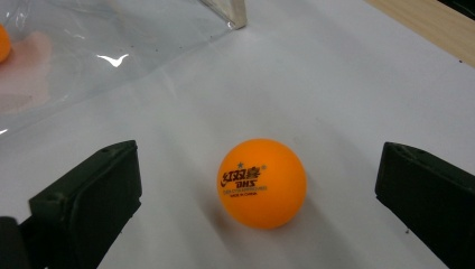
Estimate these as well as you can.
Q: Tell me the width of the orange ball at pixel (x=262, y=183) in the real world. Use cm. A rough figure will do. Spell it out.
A: four centimetres
Q: Give the depth of the white table at pixel (x=357, y=84) relative to the camera. Use cm. A rough figure will do. Spell it out.
A: sixteen centimetres
